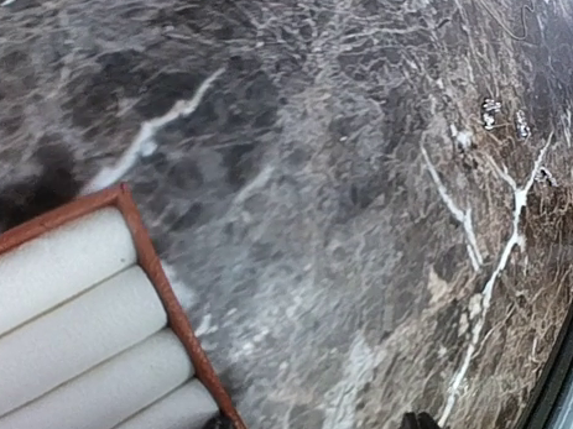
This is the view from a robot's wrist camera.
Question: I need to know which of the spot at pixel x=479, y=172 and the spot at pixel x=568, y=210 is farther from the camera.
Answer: The spot at pixel x=568, y=210

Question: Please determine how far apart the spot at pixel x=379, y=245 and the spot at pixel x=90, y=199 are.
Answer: 10.7 cm

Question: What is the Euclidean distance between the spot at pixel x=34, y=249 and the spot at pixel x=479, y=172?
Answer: 20.3 cm

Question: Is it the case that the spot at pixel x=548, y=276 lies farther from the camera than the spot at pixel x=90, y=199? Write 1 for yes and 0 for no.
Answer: 1

